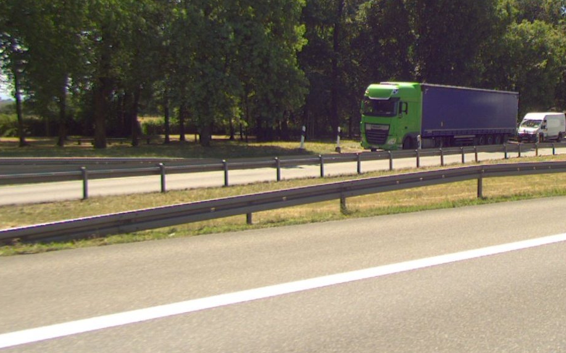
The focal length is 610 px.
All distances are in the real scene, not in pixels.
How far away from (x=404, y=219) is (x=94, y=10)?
21.4m

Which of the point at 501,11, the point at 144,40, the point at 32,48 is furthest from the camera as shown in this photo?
the point at 501,11

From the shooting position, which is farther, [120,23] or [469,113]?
[469,113]

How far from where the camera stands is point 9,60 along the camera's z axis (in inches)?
1004

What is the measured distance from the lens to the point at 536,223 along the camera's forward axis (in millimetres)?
9333

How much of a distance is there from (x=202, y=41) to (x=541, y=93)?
4229 cm

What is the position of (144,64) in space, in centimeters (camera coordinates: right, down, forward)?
(-626, -498, 2927)

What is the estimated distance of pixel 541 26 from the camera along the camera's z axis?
56.9 m

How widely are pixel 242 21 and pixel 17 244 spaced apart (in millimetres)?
21228

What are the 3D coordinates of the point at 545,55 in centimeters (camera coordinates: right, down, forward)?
(2531, -1117, 5571)

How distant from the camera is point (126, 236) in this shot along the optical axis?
8.92 m

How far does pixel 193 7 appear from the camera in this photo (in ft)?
96.5

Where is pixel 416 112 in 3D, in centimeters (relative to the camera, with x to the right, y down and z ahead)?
(757, -348, 3383)

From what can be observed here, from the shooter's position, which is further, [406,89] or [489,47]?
[489,47]

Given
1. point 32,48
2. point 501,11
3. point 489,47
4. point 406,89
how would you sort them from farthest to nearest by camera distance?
1. point 489,47
2. point 501,11
3. point 406,89
4. point 32,48

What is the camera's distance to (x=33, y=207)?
43.0 ft

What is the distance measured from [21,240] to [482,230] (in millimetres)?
6310

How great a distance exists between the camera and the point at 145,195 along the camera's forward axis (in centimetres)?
1493

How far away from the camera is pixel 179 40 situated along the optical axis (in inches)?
1088

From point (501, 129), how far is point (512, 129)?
2171 mm

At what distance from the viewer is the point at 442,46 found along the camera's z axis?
141ft

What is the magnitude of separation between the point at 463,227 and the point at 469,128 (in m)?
30.8
